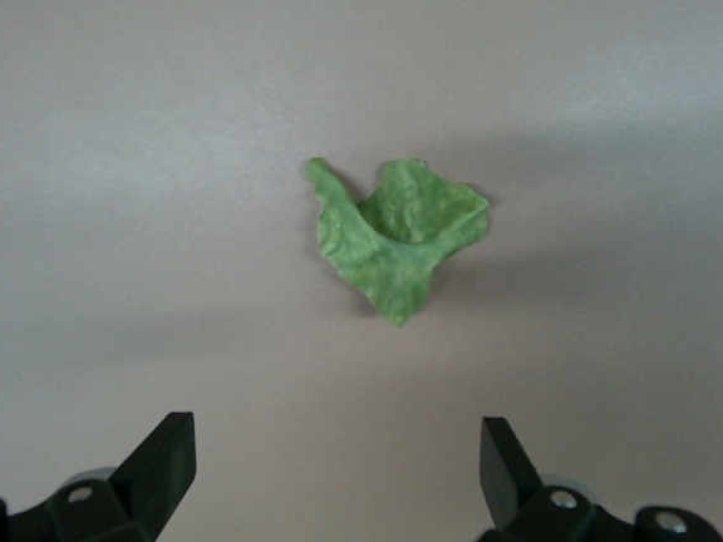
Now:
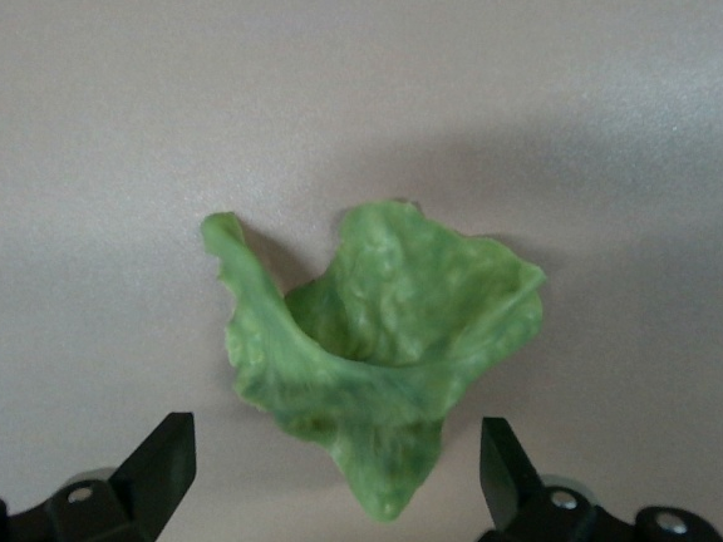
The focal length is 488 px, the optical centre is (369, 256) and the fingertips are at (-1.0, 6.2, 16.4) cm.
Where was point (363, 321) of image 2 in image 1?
[392, 222]
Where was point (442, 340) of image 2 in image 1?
[434, 232]
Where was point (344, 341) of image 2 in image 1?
[382, 231]
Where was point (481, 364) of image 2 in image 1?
[452, 245]
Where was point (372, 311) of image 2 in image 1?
[398, 217]
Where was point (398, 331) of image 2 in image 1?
[412, 227]
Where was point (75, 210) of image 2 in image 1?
[228, 148]
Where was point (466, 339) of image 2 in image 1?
[446, 232]
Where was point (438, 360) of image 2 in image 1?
[431, 242]
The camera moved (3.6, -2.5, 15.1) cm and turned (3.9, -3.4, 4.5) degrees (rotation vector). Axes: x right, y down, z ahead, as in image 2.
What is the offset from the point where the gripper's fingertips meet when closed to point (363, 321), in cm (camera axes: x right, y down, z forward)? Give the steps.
Same point in image 1: (392, 222)
Lens distortion: small
Corrected for the turn = (392, 222) rotated by (-3.9, 3.4, -4.5) degrees = (420, 252)
Parallax in y = 252 − 321 = -69 px
Pixels from centre = 252 − 256 = -4 px
Depth = (focal length × move down − pixels from centre × move ahead) ÷ parallax = (488 × (-2.5) − (-4) × 15.1) ÷ (-69) = (-1220 − (-60.4)) ÷ (-69) = -1159.6 ÷ (-69) = 16.8 cm
Right of the camera = (x − centre x) × depth ÷ focal length = (363 − 369) × 16.8 ÷ 488 = -0.2 cm
Down from the camera = (y − centre y) × depth ÷ focal length = (321 − 256) × 16.8 ÷ 488 = 2.2 cm
Offset = (right, down, depth) − fingertips = (-0.2, 2.2, 16.8) − (-1.0, 6.2, 16.4) = (0.8, -4.0, 0.4) cm
Is that point where the fingertips would close? no
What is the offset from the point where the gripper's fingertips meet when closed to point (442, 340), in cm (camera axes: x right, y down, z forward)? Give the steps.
Same point in image 1: (434, 232)
Lens distortion: small
Corrected for the turn = (434, 232) rotated by (-3.9, 3.4, -4.5) degrees = (463, 259)
Parallax in y = 259 − 340 = -81 px
Pixels from centre = 259 − 256 = 3 px
Depth = (focal length × move down − pixels from centre × move ahead) ÷ parallax = (488 × (-2.5) − 3 × 15.1) ÷ (-81) = (-1220 − 45.3) ÷ (-81) = -1265.3 ÷ (-81) = 15.6 cm
Right of the camera = (x − centre x) × depth ÷ focal length = (442 − 369) × 15.6 ÷ 488 = 2.3 cm
Down from the camera = (y − centre y) × depth ÷ focal length = (340 − 256) × 15.6 ÷ 488 = 2.7 cm
Offset = (right, down, depth) − fingertips = (2.3, 2.7, 15.6) − (-1.0, 6.2, 16.4) = (3.3, -3.5, -0.8) cm
Is that point where the fingertips would close? no
